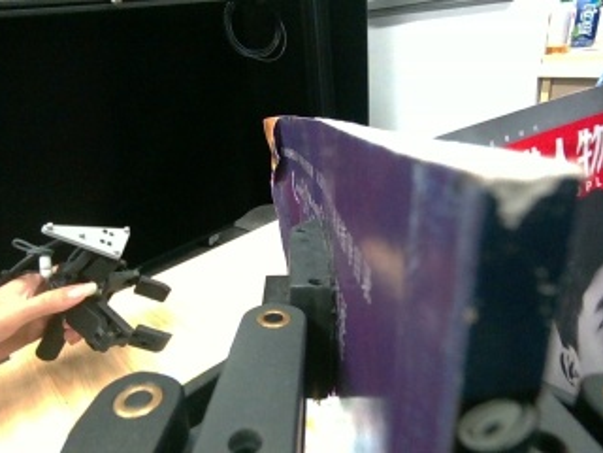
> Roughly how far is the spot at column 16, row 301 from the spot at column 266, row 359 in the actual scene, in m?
0.427 metres
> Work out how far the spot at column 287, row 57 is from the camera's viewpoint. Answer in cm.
165.8 centimetres
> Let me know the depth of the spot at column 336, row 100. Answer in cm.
167.4 centimetres
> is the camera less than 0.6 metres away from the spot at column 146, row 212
No
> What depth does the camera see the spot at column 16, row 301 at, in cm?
39.3 centimetres
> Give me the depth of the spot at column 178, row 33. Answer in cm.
139.2 centimetres
